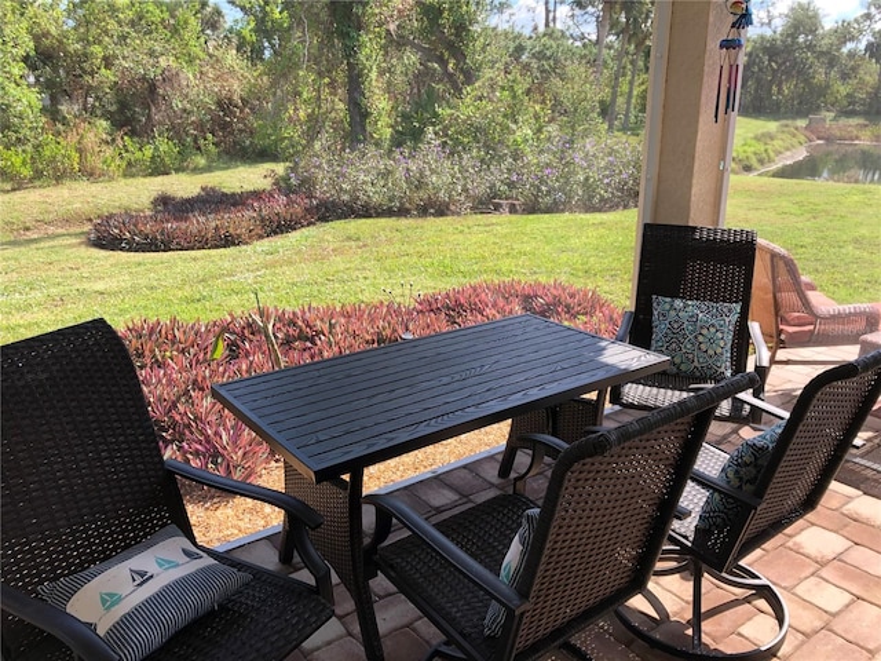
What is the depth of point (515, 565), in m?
1.47
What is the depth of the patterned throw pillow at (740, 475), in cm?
181.5
